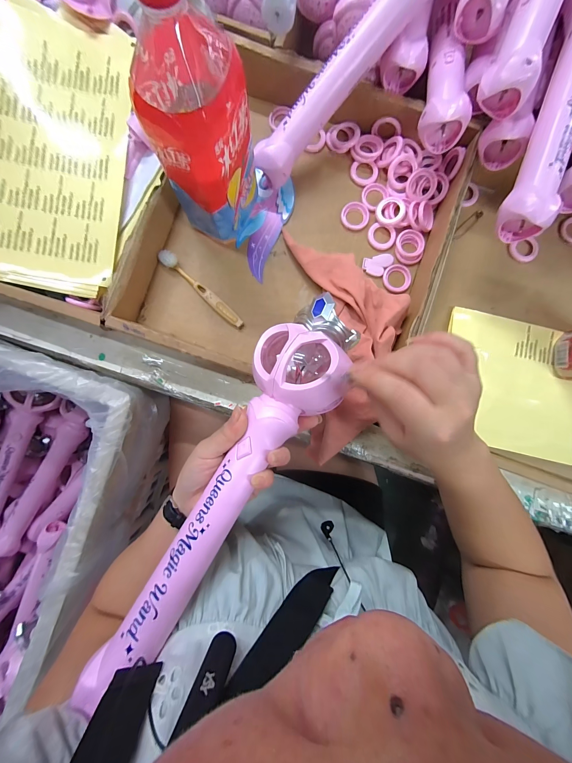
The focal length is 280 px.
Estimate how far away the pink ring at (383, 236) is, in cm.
37.0
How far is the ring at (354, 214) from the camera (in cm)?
36.9
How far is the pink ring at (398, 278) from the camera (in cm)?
37.1
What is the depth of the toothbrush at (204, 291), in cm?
36.0
